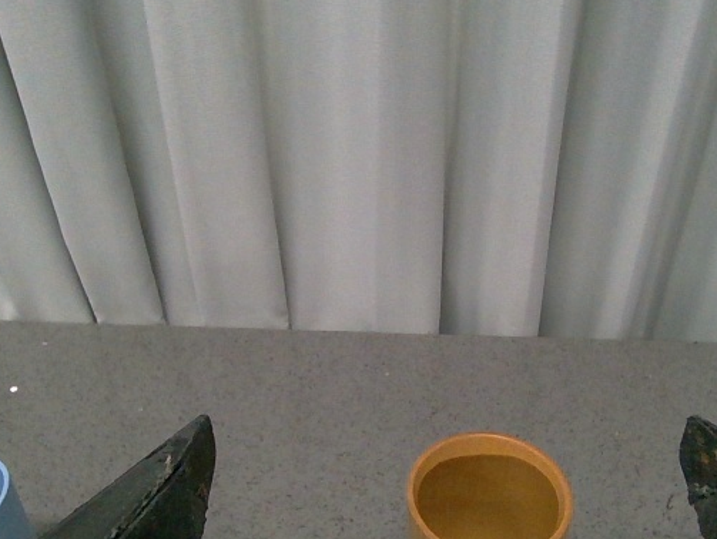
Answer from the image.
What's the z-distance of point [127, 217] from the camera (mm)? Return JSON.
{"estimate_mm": 602}
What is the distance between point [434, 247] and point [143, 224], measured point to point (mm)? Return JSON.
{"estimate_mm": 314}
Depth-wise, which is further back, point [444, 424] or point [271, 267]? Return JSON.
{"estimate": "point [271, 267]"}
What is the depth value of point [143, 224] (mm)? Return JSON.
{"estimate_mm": 627}
